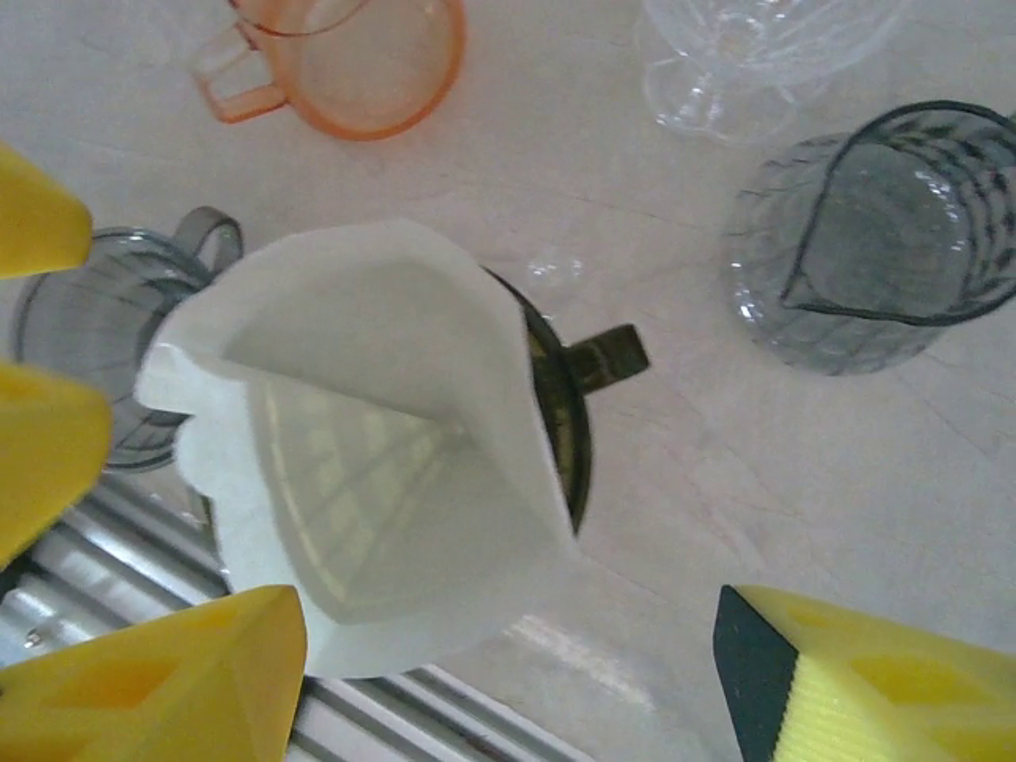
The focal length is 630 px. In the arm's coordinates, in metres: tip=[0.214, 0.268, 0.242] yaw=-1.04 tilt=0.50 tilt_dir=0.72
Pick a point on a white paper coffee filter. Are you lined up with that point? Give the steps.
White paper coffee filter: at (365, 461)
Where the gripper would land: (533, 541)
Offset right in the image ≈ -0.054 m
Offset up in the image ≈ 0.015 m
Image right, in the arm's axes = (cos(yaw), sin(yaw)) = (cos(-1.04), sin(-1.04)) = (0.506, -0.862)
Image up, in the arm's axes = (-sin(yaw), cos(yaw)) = (0.862, 0.506)
Move = offset right × image right + offset up × image up = -0.054 × (0.506, -0.862) + 0.015 × (0.862, 0.506) = (-0.014, 0.054) m
New position = tip + move = (0.214, 0.268) + (-0.014, 0.054) = (0.200, 0.322) m
Distance to move = √((-0.014)² + 0.054²) = 0.056 m
Lined up (within 0.02 m)? 0.056 ≥ 0.02, so no
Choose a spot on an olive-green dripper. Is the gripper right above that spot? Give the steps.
Olive-green dripper: at (604, 357)
Where the gripper would land: (533, 541)
Offset right in the image ≈ 0.018 m
Offset up in the image ≈ 0.043 m
Image right, in the arm's axes = (cos(yaw), sin(yaw)) = (cos(-1.04), sin(-1.04)) = (0.506, -0.862)
Image up, in the arm's axes = (-sin(yaw), cos(yaw)) = (0.862, 0.506)
Move = offset right × image right + offset up × image up = 0.018 × (0.506, -0.862) + 0.043 × (0.862, 0.506) = (0.046, 0.006) m
New position = tip + move = (0.214, 0.268) + (0.046, 0.006) = (0.260, 0.274) m
Distance to move = √(0.046² + 0.006²) = 0.046 m
Lined up (within 0.02 m)? 0.046 ≥ 0.02, so no
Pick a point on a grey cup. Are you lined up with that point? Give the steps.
Grey cup: at (80, 334)
Where the gripper would land: (533, 541)
Offset right in the image ≈ -0.219 m
Offset up in the image ≈ 0.067 m
Image right, in the arm's axes = (cos(yaw), sin(yaw)) = (cos(-1.04), sin(-1.04)) = (0.506, -0.862)
Image up, in the arm's axes = (-sin(yaw), cos(yaw)) = (0.862, 0.506)
Move = offset right × image right + offset up × image up = -0.219 × (0.506, -0.862) + 0.067 × (0.862, 0.506) = (-0.053, 0.223) m
New position = tip + move = (0.214, 0.268) + (-0.053, 0.223) = (0.161, 0.491) m
Distance to move = √((-0.053)² + 0.223²) = 0.229 m
Lined up (within 0.02 m)? 0.229 ≥ 0.02, so no
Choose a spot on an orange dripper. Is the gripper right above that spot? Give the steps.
Orange dripper: at (357, 54)
Where the gripper would land: (533, 541)
Offset right in the image ≈ -0.102 m
Offset up in the image ≈ 0.221 m
Image right, in the arm's axes = (cos(yaw), sin(yaw)) = (cos(-1.04), sin(-1.04)) = (0.506, -0.862)
Image up, in the arm's axes = (-sin(yaw), cos(yaw)) = (0.862, 0.506)
Move = offset right × image right + offset up × image up = -0.102 × (0.506, -0.862) + 0.221 × (0.862, 0.506) = (0.139, 0.200) m
New position = tip + move = (0.214, 0.268) + (0.139, 0.200) = (0.353, 0.468) m
Distance to move = √(0.139² + 0.200²) = 0.244 m
Lined up (within 0.02 m)? 0.244 ≥ 0.02, so no
